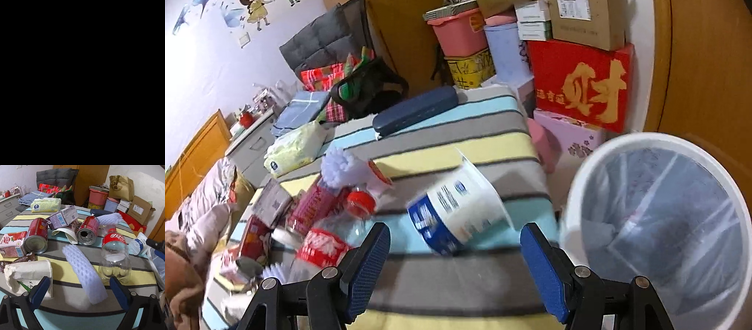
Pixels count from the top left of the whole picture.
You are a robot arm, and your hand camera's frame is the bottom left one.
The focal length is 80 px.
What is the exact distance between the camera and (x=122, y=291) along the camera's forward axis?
0.070m

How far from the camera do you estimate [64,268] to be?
0.476 feet

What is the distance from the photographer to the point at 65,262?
154 millimetres

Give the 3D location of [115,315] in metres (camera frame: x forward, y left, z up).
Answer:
(0.092, -0.059, -0.116)

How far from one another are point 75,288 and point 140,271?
185 mm

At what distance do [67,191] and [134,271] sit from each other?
750 mm

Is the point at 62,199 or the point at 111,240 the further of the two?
the point at 62,199

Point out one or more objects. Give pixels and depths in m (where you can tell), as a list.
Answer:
- yellow tissue pack (46, 204): 0.286 m
- white tissue pack (29, 274): 0.090 m
- striped table (81, 317): 0.087 m
- pale purple foam net sleeve (81, 267)
- clear cola bottle (115, 254)

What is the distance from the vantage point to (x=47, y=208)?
0.978ft

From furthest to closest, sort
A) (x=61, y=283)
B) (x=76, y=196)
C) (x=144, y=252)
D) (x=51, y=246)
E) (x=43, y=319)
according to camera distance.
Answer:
(x=76, y=196) > (x=144, y=252) > (x=51, y=246) > (x=61, y=283) > (x=43, y=319)

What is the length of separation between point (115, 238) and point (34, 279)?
0.535 ft

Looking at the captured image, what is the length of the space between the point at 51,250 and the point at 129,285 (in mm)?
192

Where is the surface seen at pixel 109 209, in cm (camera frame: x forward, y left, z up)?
(90.9, -33.9, 48.5)

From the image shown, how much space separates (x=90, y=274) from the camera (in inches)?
4.58

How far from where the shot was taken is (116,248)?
0.453 ft

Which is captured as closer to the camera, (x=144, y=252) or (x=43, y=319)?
(x=43, y=319)

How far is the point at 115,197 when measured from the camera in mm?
776

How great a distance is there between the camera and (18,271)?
0.083 m
